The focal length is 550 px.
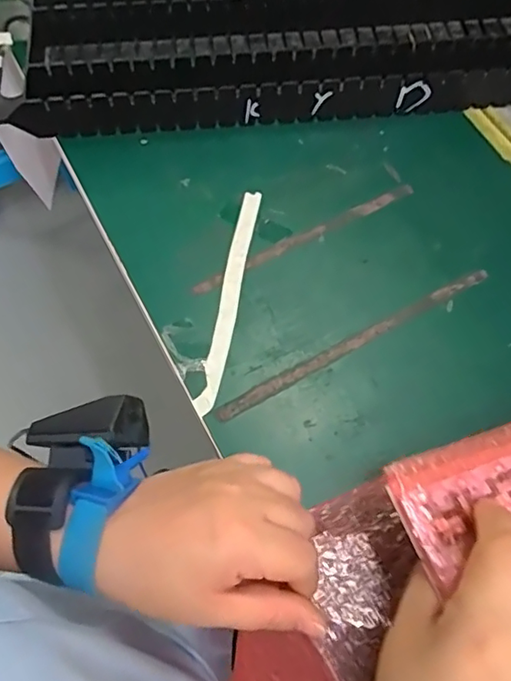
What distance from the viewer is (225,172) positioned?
416mm

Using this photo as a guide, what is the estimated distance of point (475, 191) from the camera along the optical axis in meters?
0.41

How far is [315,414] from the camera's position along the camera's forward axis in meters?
0.33

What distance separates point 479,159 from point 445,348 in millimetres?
165

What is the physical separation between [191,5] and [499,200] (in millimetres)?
281

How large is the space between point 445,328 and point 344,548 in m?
0.16

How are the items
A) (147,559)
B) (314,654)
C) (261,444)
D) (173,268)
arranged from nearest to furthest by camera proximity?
(147,559) → (314,654) → (261,444) → (173,268)

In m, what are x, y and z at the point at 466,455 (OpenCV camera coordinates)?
(0.105, 0.058, 0.269)

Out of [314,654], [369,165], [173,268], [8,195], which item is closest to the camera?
[314,654]

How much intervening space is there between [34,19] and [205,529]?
0.42m

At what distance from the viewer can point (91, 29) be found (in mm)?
463

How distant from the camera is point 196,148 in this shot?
0.43 m

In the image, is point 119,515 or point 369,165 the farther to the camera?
point 369,165

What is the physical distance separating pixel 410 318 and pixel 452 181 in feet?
0.41

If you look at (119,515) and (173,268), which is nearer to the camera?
(119,515)

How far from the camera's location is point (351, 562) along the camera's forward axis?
0.29 metres

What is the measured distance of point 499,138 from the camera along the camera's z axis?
0.44 m

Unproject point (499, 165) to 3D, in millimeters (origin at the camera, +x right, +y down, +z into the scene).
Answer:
(181, -127, 429)

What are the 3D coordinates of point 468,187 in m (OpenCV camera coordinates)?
(0.155, -0.109, 0.418)

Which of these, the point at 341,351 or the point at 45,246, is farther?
the point at 45,246

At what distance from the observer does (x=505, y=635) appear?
18.4 centimetres

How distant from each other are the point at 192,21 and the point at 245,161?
137 millimetres

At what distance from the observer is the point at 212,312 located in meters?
0.36
